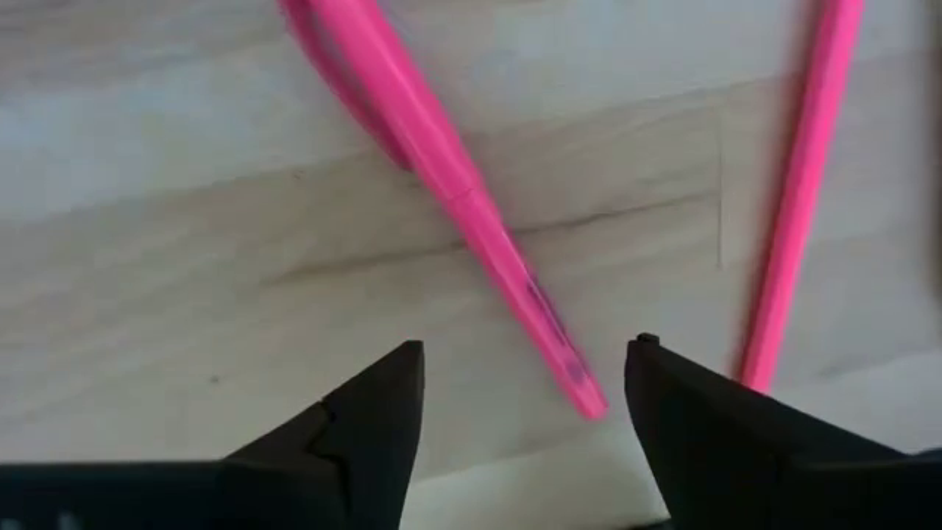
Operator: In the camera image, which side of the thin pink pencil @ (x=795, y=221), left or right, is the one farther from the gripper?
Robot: right
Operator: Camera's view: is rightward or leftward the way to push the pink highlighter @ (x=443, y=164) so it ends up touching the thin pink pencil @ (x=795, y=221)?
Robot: rightward
